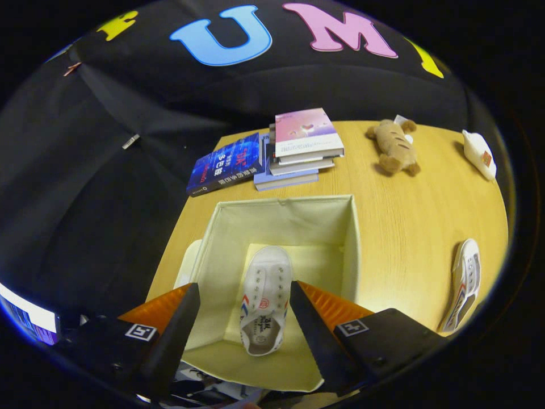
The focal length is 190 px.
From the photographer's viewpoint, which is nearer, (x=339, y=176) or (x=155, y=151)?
(x=339, y=176)

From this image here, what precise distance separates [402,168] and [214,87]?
2.368ft

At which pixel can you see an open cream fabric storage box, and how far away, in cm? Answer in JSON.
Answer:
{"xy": [326, 224], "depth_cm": 28.5}

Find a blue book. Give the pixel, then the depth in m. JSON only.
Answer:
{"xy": [225, 163], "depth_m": 0.521}

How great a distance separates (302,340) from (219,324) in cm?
15.5

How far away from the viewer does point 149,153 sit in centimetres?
77.6

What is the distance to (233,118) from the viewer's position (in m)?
0.719

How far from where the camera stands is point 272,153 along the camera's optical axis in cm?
47.8

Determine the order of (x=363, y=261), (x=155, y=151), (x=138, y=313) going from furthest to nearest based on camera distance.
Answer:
1. (x=155, y=151)
2. (x=363, y=261)
3. (x=138, y=313)

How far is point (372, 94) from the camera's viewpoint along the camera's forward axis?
1.638 ft

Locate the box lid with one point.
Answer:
(188, 264)

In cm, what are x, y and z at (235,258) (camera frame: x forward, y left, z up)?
(32.1, 6.5, -11.3)

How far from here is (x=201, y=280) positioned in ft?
0.734

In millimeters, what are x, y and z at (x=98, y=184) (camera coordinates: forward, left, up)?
(544, 747, 112)

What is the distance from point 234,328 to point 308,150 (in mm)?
452

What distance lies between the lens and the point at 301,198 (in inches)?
9.52

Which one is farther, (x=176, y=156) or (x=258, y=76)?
(x=176, y=156)

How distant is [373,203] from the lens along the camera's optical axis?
0.379 meters

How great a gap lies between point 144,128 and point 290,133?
0.745m

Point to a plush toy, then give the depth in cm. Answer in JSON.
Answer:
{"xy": [394, 146], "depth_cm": 37.7}

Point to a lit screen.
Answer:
(26, 313)

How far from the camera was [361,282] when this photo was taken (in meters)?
0.291
